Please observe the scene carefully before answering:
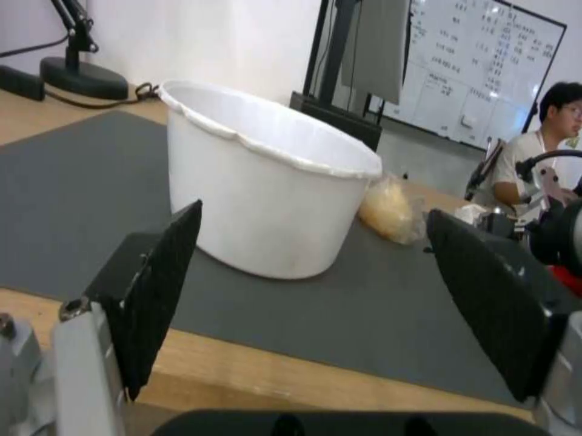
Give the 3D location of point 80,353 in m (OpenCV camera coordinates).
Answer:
(-0.046, 0.022, 0.064)

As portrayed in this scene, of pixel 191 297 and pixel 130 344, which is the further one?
pixel 191 297

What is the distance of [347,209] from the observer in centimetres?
25.6

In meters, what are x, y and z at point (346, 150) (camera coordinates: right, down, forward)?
(0.068, -0.063, 0.356)

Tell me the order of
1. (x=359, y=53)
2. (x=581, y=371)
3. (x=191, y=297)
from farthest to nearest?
(x=359, y=53)
(x=191, y=297)
(x=581, y=371)

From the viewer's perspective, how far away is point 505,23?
2.552 meters

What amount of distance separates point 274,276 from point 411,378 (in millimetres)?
122

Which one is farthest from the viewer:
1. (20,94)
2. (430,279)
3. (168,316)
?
(20,94)

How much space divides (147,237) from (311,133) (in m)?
0.319

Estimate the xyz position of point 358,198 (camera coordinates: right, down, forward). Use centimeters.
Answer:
(6.1, -1.5, 26.2)

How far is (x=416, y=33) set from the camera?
2553 millimetres

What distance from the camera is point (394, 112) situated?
276.4 centimetres

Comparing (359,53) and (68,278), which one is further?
(359,53)

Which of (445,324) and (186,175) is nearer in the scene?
(186,175)

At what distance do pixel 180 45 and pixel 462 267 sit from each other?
0.785 metres

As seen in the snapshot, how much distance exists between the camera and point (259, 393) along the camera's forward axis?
0.576 feet

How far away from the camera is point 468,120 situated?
282.9 centimetres

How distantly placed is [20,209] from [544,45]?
11.992ft

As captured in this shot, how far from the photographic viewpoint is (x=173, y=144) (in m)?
0.249

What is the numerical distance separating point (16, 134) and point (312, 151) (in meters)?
0.343

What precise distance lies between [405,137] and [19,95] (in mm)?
3113

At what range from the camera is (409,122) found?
2792mm

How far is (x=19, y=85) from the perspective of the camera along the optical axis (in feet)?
1.392
